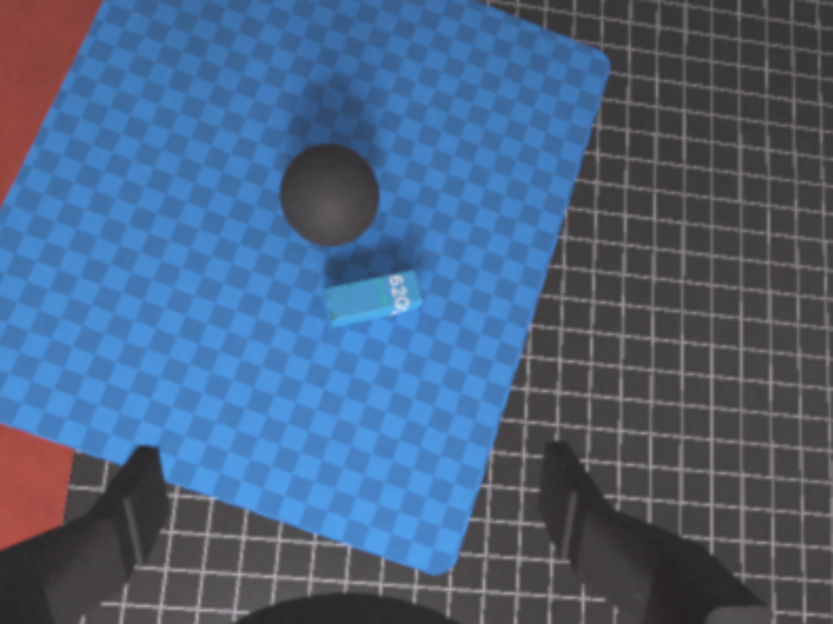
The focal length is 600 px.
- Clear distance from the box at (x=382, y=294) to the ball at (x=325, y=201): 22 mm
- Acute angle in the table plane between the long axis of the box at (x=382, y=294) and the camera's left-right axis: 14°
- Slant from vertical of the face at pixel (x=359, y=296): 90°
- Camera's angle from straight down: 16°
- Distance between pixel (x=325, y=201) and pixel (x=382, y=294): 61 mm
